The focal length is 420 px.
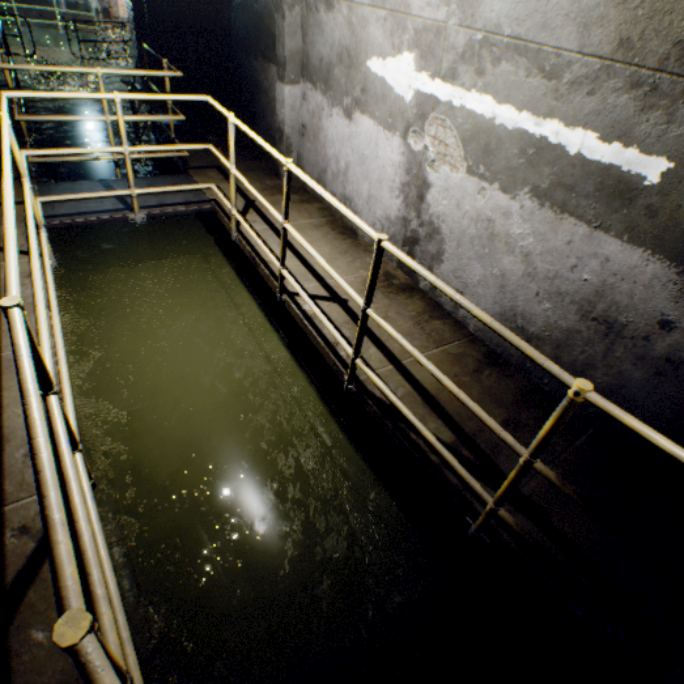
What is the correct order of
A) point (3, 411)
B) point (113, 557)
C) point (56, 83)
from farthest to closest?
1. point (56, 83)
2. point (113, 557)
3. point (3, 411)

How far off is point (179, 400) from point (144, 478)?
814 mm

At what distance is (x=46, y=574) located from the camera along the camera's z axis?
206cm

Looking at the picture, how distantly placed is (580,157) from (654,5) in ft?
2.67

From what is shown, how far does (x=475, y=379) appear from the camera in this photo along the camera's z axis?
11.4 ft

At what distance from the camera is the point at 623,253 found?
2665 millimetres

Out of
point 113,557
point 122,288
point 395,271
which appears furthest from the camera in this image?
point 122,288

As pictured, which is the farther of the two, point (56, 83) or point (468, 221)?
point (56, 83)

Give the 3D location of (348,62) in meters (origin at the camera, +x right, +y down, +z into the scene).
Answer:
(0.07, -3.00, 4.30)

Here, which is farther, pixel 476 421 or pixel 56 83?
pixel 56 83

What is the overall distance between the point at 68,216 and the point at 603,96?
4993 mm

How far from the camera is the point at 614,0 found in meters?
2.12

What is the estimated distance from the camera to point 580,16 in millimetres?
2294

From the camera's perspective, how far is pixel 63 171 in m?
7.42

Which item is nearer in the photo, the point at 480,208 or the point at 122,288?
the point at 480,208

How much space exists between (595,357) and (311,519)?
249 cm

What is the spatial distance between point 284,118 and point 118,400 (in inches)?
160

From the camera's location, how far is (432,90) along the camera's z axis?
3475 mm

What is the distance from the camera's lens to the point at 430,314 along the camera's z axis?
13.3 feet

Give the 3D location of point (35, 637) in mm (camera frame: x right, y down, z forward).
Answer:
(-1320, 1268, 1887)

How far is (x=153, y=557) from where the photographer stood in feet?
10.1

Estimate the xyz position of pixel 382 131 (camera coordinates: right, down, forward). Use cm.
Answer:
(42, -218, 418)

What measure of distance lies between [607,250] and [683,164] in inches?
24.7
